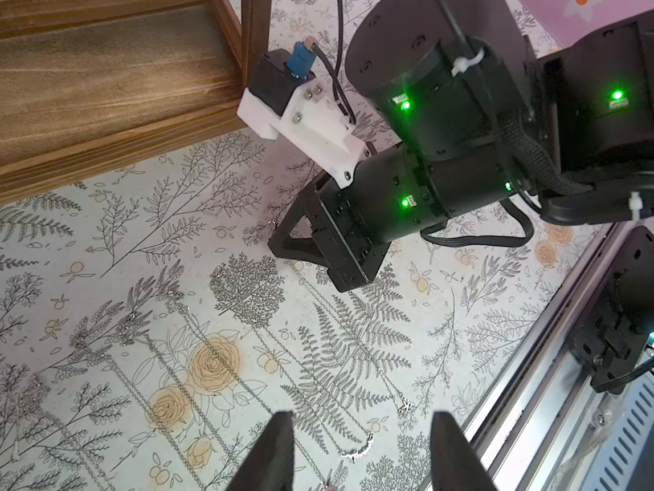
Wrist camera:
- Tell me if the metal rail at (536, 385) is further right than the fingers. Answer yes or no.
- Yes.
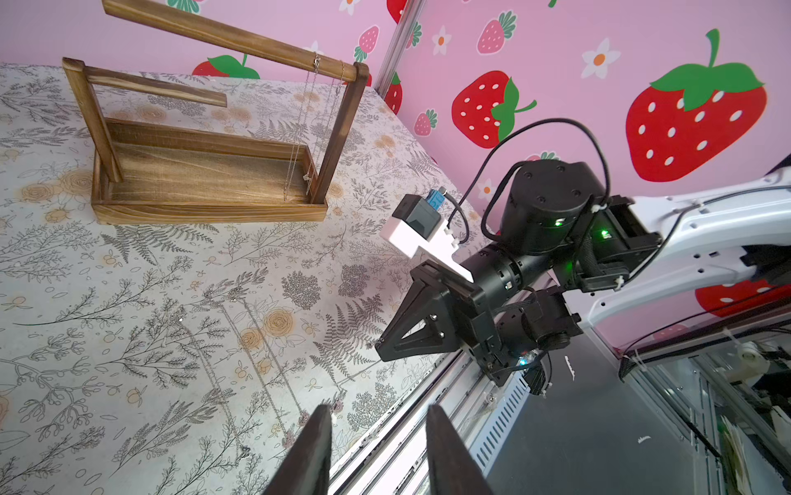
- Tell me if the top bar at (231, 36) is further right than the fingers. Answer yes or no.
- No.
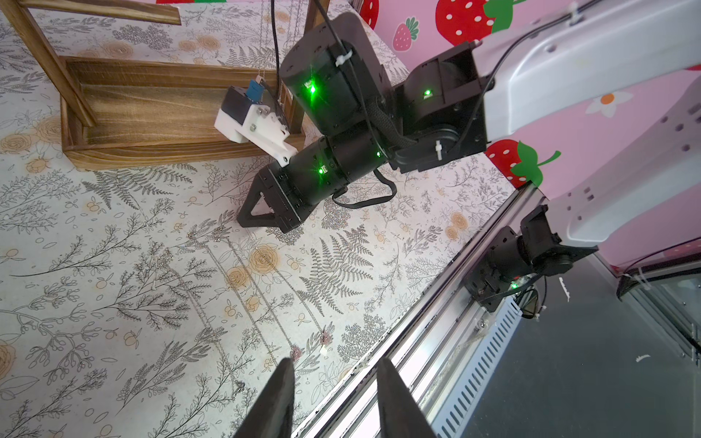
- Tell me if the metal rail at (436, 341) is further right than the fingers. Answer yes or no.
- Yes.
